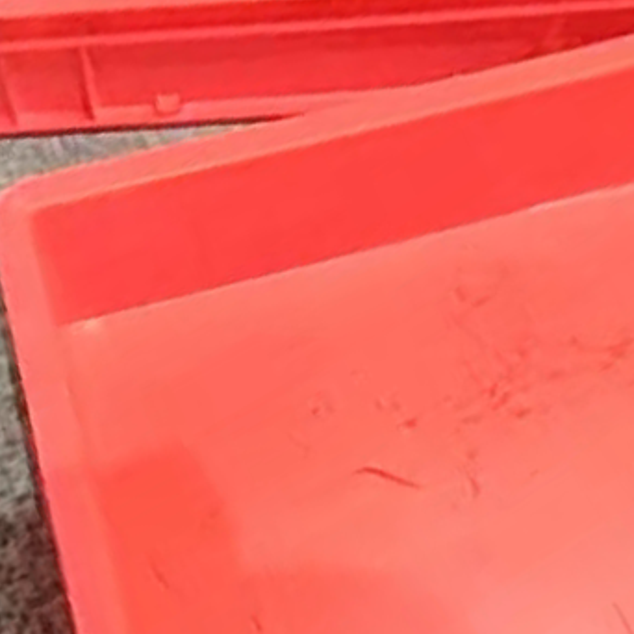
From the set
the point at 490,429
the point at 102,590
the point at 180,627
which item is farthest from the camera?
the point at 490,429

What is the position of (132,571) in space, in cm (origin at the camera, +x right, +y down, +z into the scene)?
(-6.6, 9.1, 47.2)

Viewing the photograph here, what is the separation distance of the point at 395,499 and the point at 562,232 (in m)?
0.14

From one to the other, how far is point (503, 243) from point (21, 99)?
0.21 m

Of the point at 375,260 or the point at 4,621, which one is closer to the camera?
the point at 4,621

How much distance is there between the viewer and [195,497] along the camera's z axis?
1.598 feet

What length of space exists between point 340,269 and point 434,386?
6.3cm

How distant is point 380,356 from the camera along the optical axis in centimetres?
51.8

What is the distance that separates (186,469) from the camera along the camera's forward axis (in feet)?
1.61

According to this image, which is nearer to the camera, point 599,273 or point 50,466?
point 50,466

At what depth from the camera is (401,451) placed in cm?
50.3

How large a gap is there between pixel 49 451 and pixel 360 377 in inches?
5.71

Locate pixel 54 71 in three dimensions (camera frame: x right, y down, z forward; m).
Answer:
(-0.114, -0.107, 0.556)

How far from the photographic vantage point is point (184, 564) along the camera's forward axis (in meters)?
0.47

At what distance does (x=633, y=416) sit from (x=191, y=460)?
16.9 centimetres

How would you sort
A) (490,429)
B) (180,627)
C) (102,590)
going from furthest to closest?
(490,429) > (180,627) > (102,590)

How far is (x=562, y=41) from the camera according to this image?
1.861 feet

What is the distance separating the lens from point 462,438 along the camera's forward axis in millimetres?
508

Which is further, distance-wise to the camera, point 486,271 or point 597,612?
point 486,271

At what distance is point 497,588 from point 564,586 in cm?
2.4

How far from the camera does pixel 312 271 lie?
0.54m

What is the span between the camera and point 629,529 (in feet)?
1.64

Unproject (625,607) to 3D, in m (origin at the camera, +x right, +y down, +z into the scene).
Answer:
(0.107, 0.101, 0.482)
